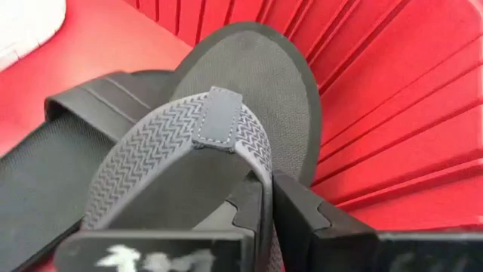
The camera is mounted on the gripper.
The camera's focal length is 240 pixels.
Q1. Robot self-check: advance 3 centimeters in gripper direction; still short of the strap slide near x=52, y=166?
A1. yes

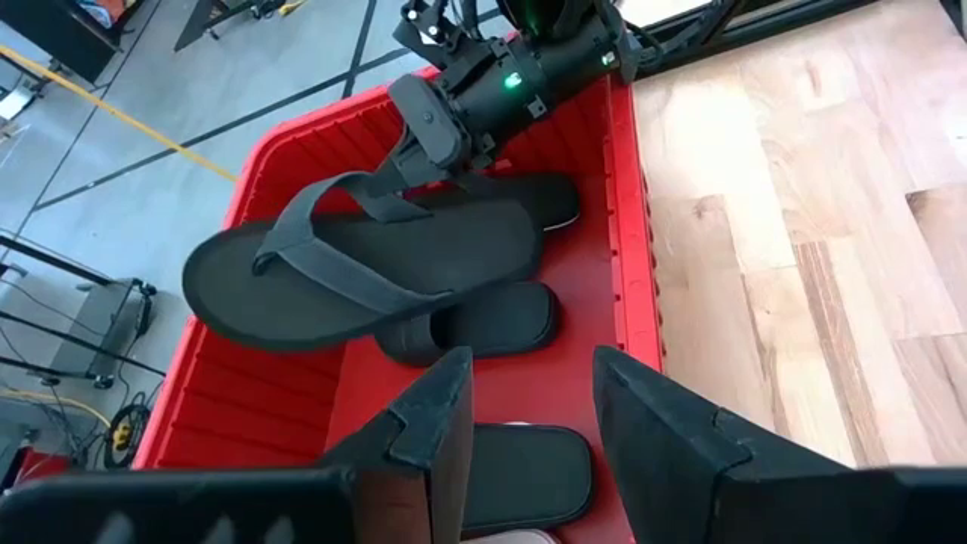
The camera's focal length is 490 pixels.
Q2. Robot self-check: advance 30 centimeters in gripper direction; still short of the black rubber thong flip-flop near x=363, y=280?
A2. no

